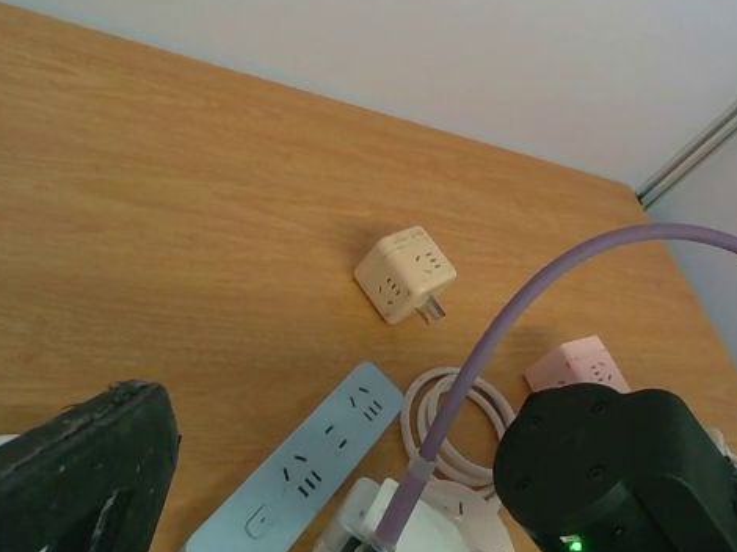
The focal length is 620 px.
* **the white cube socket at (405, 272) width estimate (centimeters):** 7.1
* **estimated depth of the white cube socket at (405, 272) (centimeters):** 49.4
